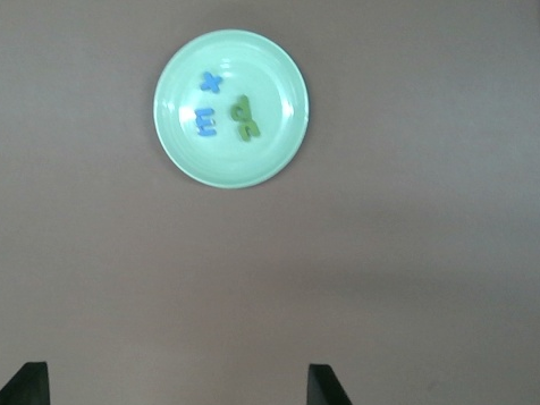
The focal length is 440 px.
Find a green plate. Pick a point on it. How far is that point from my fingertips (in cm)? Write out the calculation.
Where the fingertips would meet: pixel (178, 389), depth ≈ 16.4 cm
Green plate: pixel (230, 73), depth ≈ 58.5 cm
Forward = object depth - fingertip depth = 58.5 - 16.4 = 42.1 cm
Right of the fingertips ≈ 4.4 cm
Down from the fingertips ≈ -26.2 cm
Straight-line distance = sqrt(forward^2 + right^2 + down^2) = sqrt(42.1^2 + 4.4^2 + (-26.2)^2) = 49.8 cm
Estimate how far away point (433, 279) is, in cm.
61.4
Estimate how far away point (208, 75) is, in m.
0.586
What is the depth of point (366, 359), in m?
0.638
